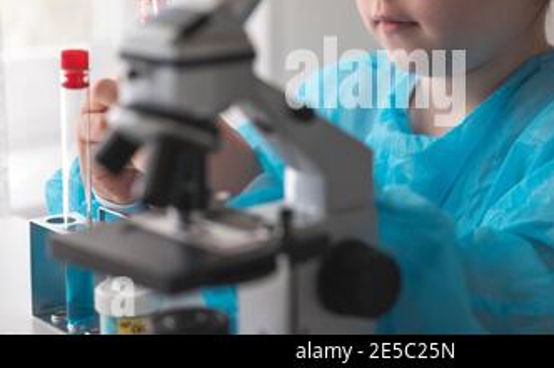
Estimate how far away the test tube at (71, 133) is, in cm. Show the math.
Opposite edges: (69, 48), (70, 220)
Physical size: about 15.4 cm
Size in pixels = sqrt((70 - 69)^2 + (220 - 48)^2) = 172 px
Focal length: about 1080 px
Distance = focal length * physical size / size in pixels = 1080 * 15.4 / 172 = 96.7 cm
